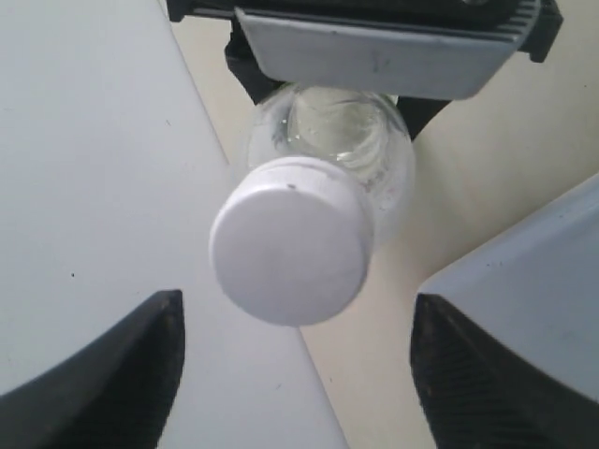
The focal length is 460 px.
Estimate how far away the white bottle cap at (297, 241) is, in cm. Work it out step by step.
True size: about 3.6 cm
Endpoints: (224, 205), (365, 276)
Size in pixels = sqrt((365 - 224)^2 + (276 - 205)^2) = 158 px
Distance = focal length * true size / size in pixels = 460 * 3.6 / 158 = 10.5 cm
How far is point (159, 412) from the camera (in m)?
0.103
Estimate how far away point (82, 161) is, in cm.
33.1
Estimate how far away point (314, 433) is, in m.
0.412
